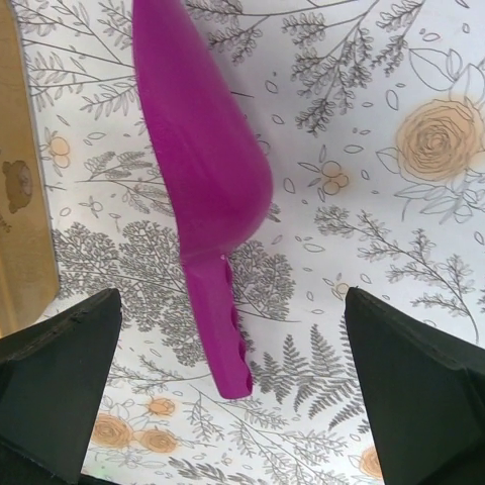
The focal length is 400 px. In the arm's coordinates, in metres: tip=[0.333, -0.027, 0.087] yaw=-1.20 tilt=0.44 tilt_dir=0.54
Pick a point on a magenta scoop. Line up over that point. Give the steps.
Magenta scoop: at (214, 169)
Spot straight below the gripper: (245, 222)
Gap right in the picture ≈ -0.009 m
Gap up in the picture ≈ 0.044 m
Picture right, in the arm's axes = (cos(yaw), sin(yaw)) = (cos(-1.20), sin(-1.20)) = (0.362, -0.932)
Picture up, in the arm's axes = (-sin(yaw), cos(yaw)) = (0.932, 0.362)
Move = gap right * picture right + gap up * picture up = -0.009 * (0.362, -0.932) + 0.044 * (0.932, 0.362) = (0.038, 0.024) m
New position = tip + move = (0.333, -0.027) + (0.038, 0.024) = (0.371, -0.003) m
Distance to move = sqrt(0.038^2 + 0.024^2) = 0.045 m
Lined up to begin with (within 0.02 m)? 0.045 >= 0.02, so no
